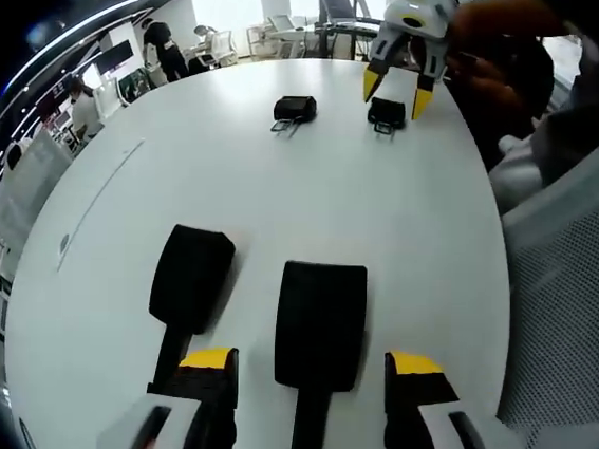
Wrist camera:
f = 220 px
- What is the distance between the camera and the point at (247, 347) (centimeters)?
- The point at (247, 347) lies at roughly 13 cm from the camera.
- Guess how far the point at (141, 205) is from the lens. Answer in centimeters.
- From the look of it, the point at (141, 205) is 23 cm from the camera.
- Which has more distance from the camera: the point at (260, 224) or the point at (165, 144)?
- Checking the point at (165, 144) against the point at (260, 224), the farther from the camera turns out to be the point at (165, 144).
